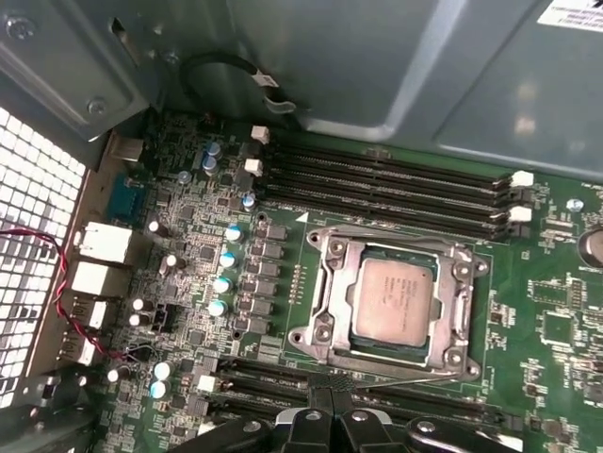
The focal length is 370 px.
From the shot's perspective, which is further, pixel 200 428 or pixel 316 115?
pixel 316 115

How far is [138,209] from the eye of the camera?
214 millimetres

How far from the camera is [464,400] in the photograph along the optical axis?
0.19 meters

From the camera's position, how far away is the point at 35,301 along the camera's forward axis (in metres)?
0.16

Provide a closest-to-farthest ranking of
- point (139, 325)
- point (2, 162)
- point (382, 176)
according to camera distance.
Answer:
point (2, 162), point (139, 325), point (382, 176)

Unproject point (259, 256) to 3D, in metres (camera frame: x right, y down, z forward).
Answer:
(-0.023, 0.014, 0.209)

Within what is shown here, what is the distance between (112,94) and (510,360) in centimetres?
23.3

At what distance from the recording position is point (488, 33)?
0.433 feet

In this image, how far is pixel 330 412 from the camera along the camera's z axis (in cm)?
11.2

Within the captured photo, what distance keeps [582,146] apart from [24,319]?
278 millimetres

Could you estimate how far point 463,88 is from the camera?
0.16 metres

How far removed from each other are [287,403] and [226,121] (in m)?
0.16

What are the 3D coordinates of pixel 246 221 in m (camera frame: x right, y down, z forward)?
(-0.032, -0.006, 0.214)

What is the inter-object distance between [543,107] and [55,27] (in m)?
0.19

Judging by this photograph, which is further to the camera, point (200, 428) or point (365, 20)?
point (200, 428)

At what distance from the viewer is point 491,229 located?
208 millimetres

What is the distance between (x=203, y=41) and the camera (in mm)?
165

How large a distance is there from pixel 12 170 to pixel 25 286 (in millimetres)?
49

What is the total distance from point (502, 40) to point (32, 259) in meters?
0.20

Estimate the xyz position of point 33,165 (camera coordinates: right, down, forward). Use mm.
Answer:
(-107, -26, 147)

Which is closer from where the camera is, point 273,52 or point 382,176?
point 273,52

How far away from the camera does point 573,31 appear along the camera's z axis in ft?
0.41

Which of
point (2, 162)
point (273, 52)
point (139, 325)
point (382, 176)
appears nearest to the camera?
point (2, 162)
